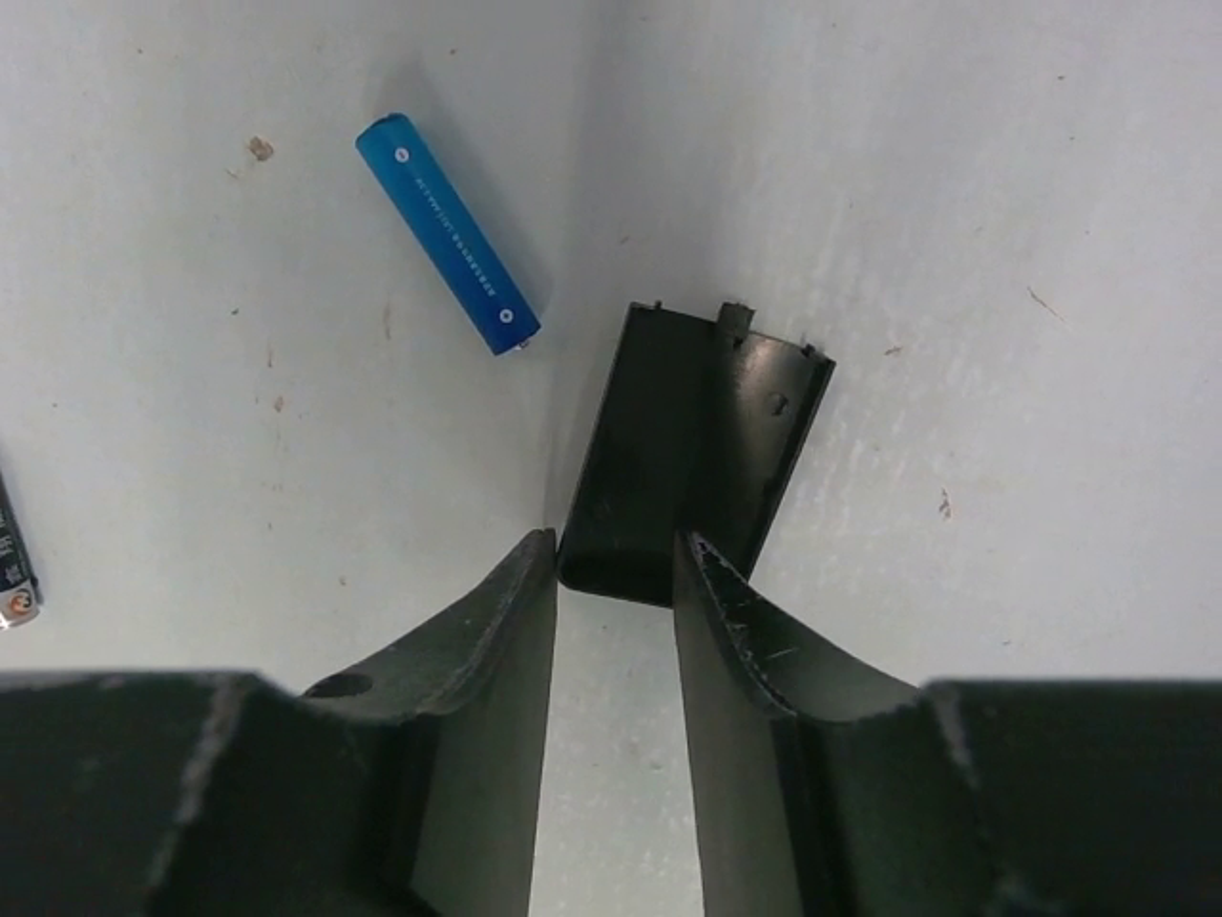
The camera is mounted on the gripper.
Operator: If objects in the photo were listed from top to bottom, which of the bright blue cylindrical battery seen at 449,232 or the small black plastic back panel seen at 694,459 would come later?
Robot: the small black plastic back panel
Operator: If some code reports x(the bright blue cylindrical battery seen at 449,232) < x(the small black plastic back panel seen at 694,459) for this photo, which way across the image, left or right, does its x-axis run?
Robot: right
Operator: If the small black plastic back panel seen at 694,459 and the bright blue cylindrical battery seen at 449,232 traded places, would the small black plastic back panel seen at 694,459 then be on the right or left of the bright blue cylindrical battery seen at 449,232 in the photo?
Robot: left
